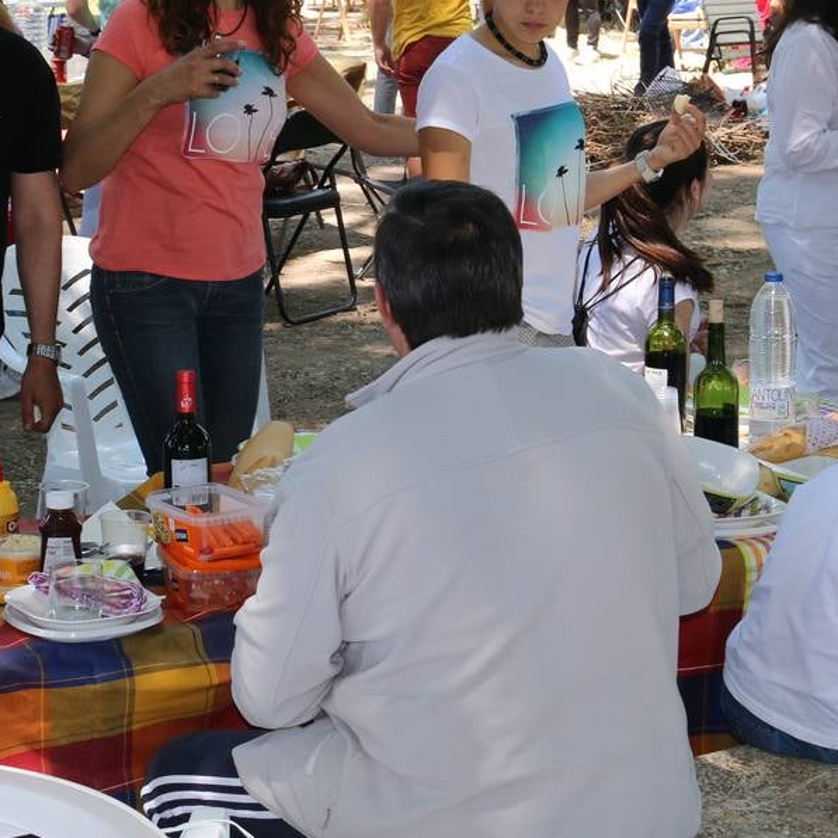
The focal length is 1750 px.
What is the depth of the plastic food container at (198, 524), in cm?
279.5
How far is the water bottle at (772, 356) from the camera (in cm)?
383.0
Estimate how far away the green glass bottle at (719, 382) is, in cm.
348.6
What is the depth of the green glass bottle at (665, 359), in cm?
361.9
